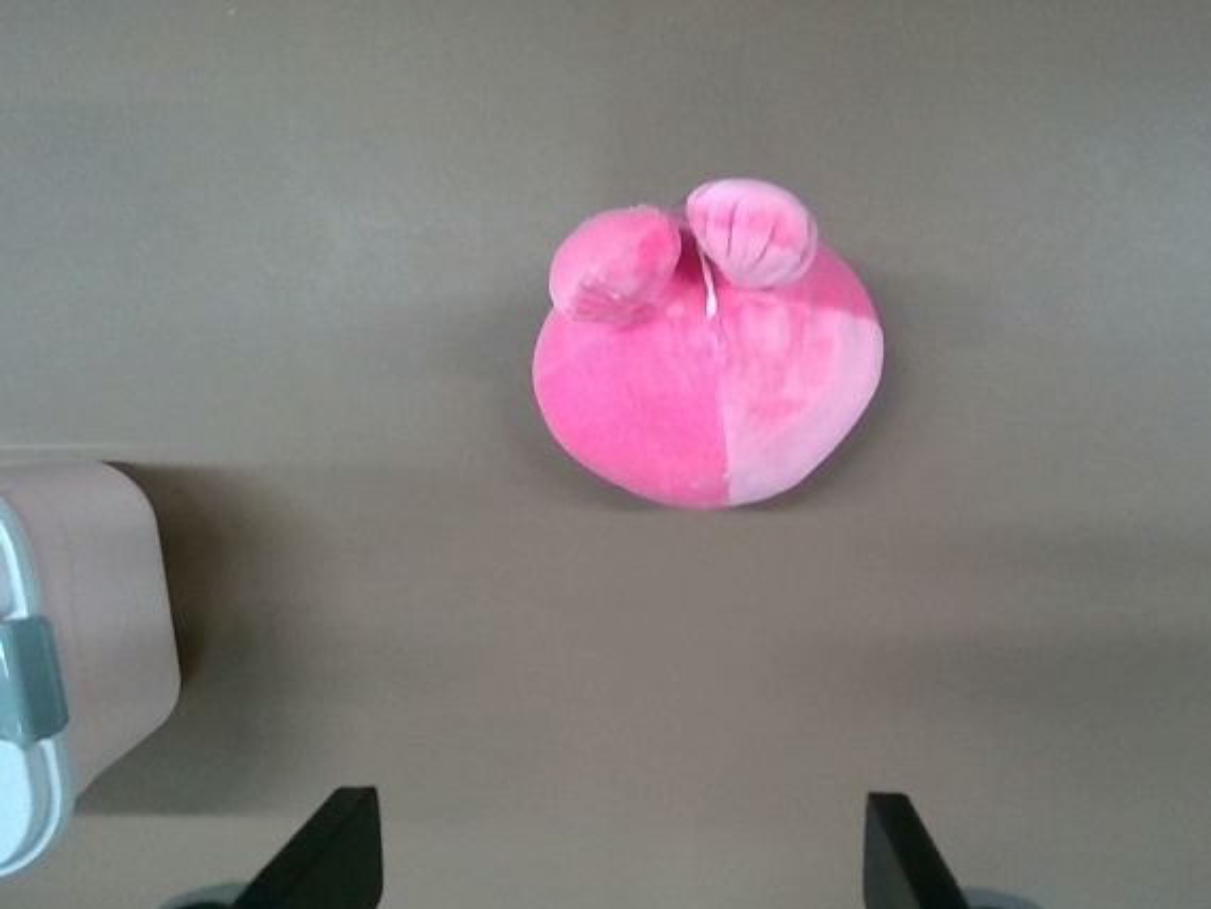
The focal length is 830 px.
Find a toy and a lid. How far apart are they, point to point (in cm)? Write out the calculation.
Toy: at (711, 345), depth ≈ 37.1 cm
Lid: at (35, 771), depth ≈ 42.9 cm
Difference across the image ≈ 41.2 cm
Depth difference = 42.9 − 37.1 = 5.8 cm
Straight-line distance = √(difference across the image² + depth difference²) = √(41.2² + 5.8²) = 41.6 cm
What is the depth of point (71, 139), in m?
0.51
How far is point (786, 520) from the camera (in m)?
0.53
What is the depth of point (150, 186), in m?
0.51
